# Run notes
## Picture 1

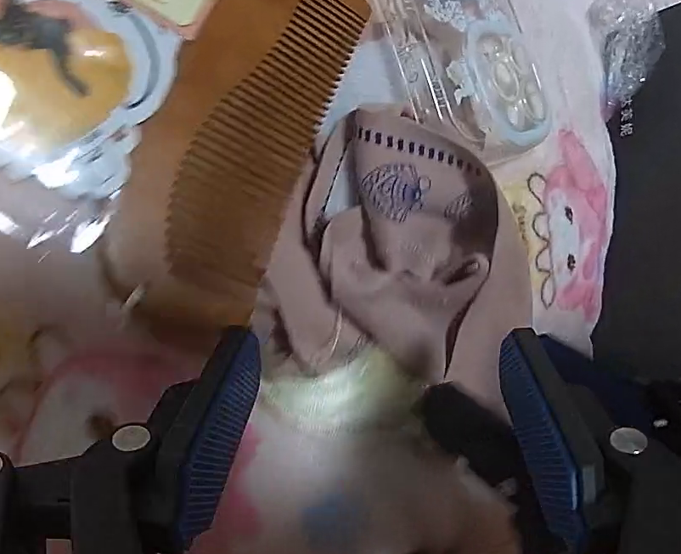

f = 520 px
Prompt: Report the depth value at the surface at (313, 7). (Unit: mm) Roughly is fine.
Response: 147 millimeters.

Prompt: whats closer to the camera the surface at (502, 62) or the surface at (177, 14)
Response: The surface at (177, 14).

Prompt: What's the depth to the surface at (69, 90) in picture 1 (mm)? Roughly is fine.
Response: 108 millimeters.

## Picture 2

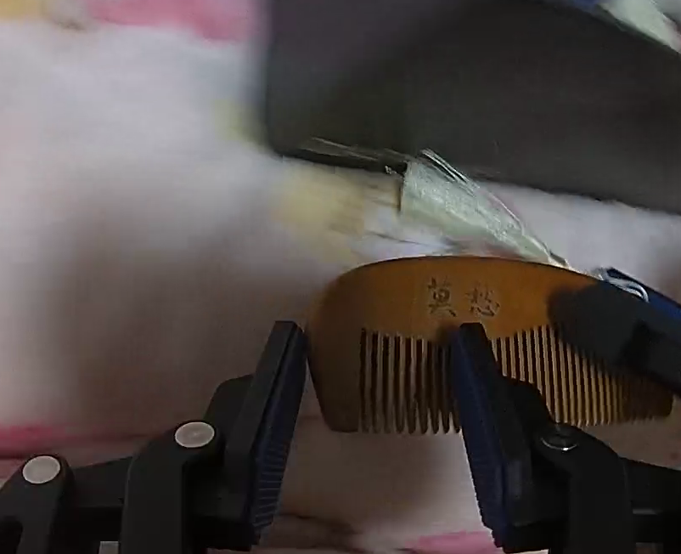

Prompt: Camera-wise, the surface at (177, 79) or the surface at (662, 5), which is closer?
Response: The surface at (177, 79).

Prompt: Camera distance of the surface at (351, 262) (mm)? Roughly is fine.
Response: 157 millimeters.

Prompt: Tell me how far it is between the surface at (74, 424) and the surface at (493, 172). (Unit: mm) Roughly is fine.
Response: 155 millimeters.

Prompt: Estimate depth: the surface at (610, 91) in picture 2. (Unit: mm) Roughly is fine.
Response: 110 millimeters.

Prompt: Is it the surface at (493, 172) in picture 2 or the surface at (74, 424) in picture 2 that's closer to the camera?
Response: The surface at (74, 424) in picture 2.

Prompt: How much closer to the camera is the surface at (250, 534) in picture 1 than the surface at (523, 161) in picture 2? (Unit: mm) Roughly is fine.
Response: 38 millimeters.

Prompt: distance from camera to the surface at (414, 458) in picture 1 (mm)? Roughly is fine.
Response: 158 millimeters.

